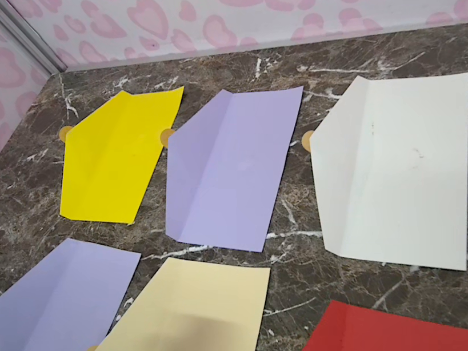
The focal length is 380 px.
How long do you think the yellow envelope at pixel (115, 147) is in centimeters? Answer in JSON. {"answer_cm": 20.8}
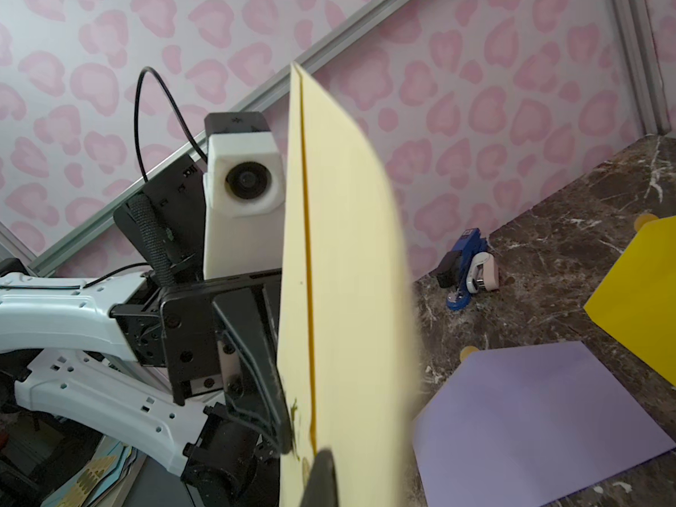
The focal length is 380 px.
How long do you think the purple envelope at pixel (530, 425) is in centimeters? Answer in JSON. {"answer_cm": 22.0}
